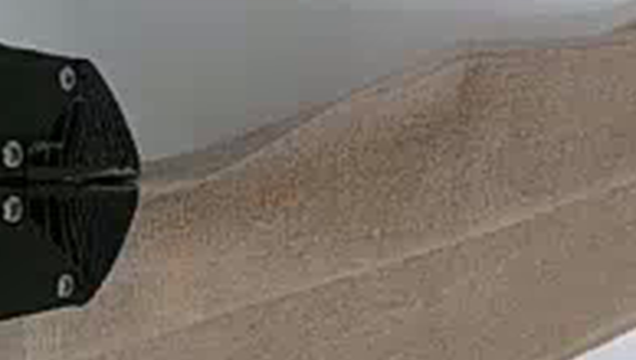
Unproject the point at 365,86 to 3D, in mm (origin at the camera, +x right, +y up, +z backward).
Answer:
(21, 40, -308)

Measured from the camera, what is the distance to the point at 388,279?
34.3 cm

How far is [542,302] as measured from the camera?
1.229ft

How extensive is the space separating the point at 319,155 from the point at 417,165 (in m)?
0.05

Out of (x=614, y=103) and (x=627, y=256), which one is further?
(x=627, y=256)

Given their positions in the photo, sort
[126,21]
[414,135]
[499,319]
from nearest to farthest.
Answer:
[126,21] < [414,135] < [499,319]

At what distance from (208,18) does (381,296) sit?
154 mm

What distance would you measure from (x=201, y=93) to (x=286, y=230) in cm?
7.0

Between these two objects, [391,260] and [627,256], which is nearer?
[391,260]

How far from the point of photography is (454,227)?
328 mm

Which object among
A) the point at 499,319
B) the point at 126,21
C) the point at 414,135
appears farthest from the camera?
the point at 499,319

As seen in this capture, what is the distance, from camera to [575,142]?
333mm

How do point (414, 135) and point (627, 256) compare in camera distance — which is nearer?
point (414, 135)

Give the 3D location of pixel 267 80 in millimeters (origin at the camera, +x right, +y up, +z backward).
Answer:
(-20, 42, -298)

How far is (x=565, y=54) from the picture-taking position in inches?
12.53

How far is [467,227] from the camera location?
1.081ft

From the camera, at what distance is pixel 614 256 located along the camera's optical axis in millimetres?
379

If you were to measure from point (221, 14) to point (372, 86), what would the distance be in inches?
2.74

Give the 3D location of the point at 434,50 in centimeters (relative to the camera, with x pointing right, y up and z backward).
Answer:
(5.2, 5.8, -31.4)

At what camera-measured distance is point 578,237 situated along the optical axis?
1.207 ft

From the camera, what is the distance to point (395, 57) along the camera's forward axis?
0.31m

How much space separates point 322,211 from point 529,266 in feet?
0.40

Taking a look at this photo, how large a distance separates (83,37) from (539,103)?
197 mm
